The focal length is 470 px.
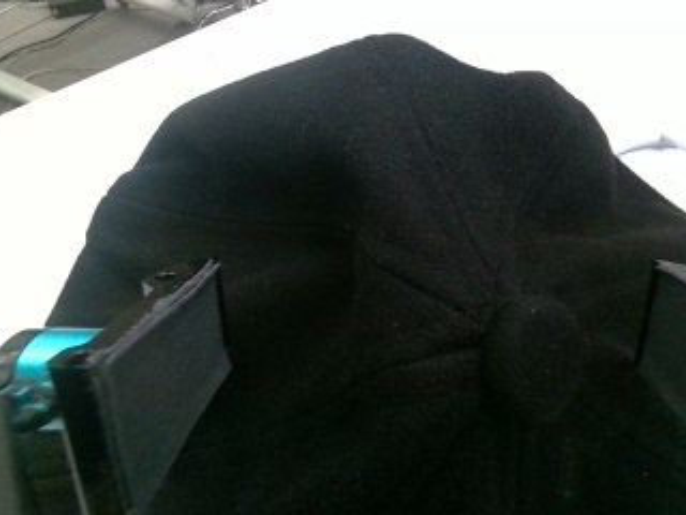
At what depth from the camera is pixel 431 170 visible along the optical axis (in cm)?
11.8

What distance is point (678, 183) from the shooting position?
0.786 ft

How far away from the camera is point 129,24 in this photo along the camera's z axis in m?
1.707

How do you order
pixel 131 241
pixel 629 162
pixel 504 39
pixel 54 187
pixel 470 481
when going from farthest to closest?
pixel 504 39
pixel 54 187
pixel 629 162
pixel 131 241
pixel 470 481

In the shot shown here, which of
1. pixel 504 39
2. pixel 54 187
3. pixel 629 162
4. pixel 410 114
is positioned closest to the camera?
pixel 410 114

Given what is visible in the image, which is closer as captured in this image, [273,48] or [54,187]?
[54,187]

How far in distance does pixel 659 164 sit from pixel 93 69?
1.698 m

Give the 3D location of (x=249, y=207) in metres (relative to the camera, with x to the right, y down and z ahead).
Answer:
(-0.028, -0.015, 0.143)

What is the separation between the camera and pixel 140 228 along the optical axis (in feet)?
0.534

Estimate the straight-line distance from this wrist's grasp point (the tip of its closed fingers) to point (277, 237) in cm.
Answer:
4.9

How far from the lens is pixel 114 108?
32.1 cm

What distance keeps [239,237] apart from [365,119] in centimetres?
5.3

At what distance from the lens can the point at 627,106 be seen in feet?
0.935

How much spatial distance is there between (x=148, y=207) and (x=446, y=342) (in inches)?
4.66

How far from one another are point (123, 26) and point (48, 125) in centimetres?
167.2

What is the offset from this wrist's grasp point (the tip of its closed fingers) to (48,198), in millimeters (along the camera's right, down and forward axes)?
(-183, -39, 159)

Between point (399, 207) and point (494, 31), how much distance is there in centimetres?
31.0

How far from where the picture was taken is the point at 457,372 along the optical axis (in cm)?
9.2

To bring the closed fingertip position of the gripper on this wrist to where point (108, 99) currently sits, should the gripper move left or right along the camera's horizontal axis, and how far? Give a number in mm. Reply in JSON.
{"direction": "left", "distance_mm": 180}

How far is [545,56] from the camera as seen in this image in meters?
0.326

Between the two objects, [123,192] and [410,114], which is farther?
[123,192]

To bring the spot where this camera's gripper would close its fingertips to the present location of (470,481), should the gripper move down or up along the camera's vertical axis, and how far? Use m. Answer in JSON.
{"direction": "down", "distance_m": 0.038}

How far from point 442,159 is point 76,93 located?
31.8 centimetres

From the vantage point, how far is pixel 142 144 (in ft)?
0.965

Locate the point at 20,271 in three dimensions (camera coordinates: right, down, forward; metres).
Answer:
(-0.155, 0.007, 0.237)

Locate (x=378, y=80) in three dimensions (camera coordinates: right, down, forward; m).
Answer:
(0.010, -0.048, 0.125)
